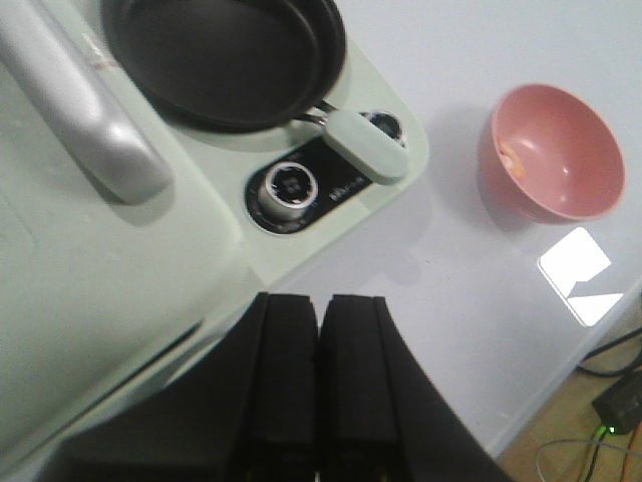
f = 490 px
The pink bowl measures 13 cm across.
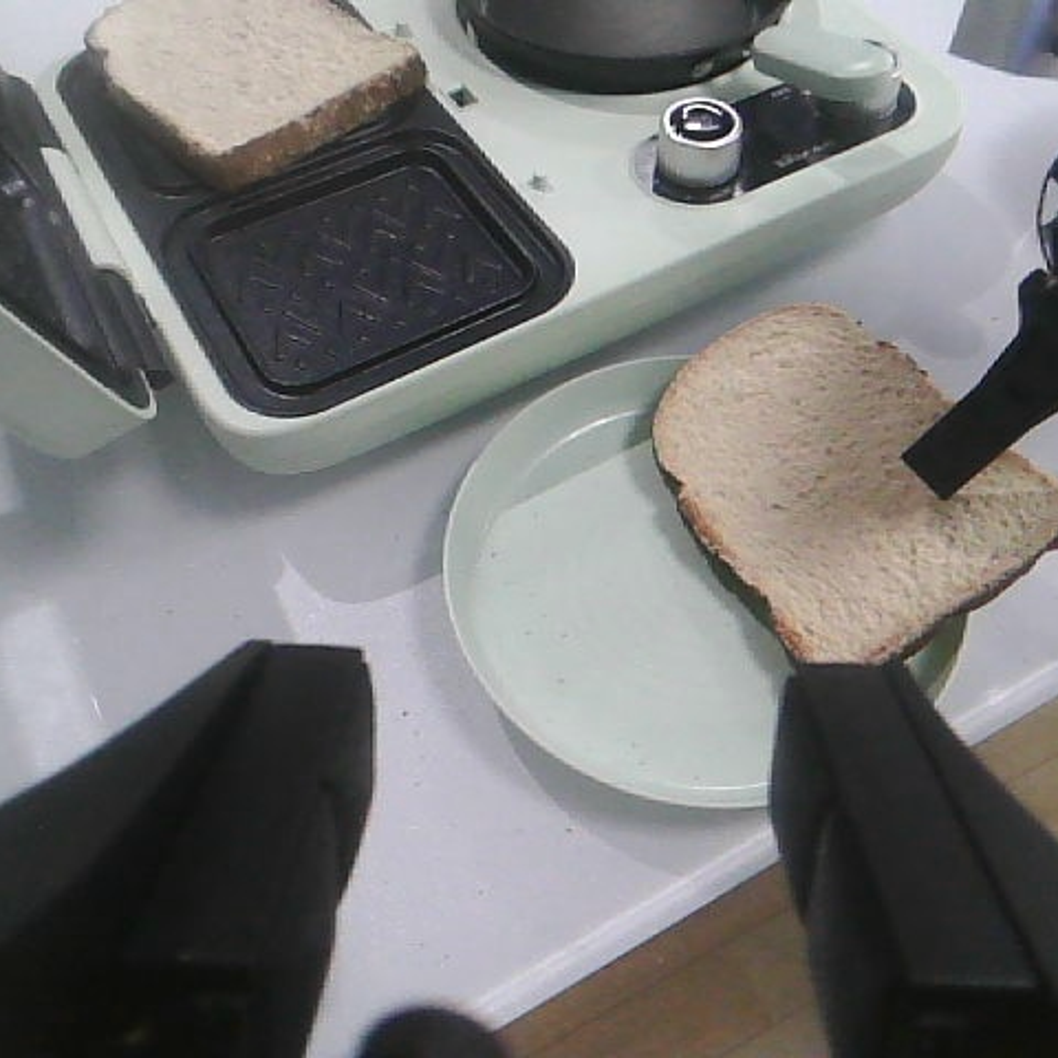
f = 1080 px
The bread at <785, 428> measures 14 cm across.
